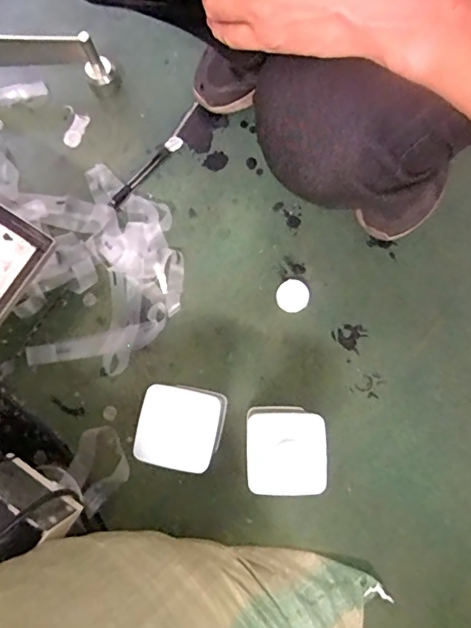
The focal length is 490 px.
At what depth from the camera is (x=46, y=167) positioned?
2.451ft

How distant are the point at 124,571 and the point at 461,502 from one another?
0.453m

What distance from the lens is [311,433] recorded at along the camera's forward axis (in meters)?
0.493

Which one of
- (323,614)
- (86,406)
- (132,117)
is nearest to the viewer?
(323,614)

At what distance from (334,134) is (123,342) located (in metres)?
0.460

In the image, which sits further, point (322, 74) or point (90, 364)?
point (90, 364)

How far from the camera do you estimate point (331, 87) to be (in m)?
0.309

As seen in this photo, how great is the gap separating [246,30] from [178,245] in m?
0.415

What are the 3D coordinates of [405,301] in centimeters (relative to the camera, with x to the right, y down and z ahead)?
(24.5, -1.9, 70.1)

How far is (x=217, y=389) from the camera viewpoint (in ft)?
2.206

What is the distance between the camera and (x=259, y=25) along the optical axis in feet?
0.950

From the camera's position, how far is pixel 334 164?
12.68 inches

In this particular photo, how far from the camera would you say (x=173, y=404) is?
0.505 metres

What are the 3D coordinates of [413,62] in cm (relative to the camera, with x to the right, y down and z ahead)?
(10.1, -14.2, 27.4)

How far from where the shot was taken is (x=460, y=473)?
658 millimetres

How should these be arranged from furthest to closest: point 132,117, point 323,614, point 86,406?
point 132,117 → point 86,406 → point 323,614

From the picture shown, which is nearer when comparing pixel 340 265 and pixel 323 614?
pixel 323 614

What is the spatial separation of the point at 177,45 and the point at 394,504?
749mm

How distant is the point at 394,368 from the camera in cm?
67.8

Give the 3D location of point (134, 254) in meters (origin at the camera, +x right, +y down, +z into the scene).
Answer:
(-0.142, -0.083, 0.688)

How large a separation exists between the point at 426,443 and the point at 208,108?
57.5cm

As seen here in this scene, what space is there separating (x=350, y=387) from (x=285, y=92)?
450mm

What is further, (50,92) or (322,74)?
(50,92)
